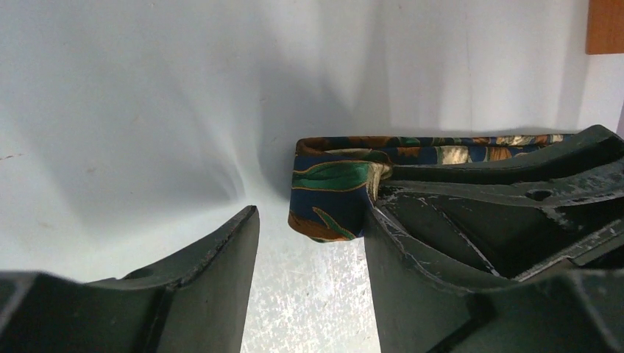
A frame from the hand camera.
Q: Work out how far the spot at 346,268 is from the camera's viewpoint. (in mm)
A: Its depth is about 214 mm.
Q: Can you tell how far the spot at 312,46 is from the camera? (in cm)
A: About 16 cm.
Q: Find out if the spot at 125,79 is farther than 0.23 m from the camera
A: no
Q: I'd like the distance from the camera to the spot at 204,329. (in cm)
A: Roughly 8 cm from the viewpoint.
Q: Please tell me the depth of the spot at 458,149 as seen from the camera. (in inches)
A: The spot at 458,149 sits about 9 in away.
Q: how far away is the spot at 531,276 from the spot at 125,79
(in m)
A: Estimated: 0.19 m.
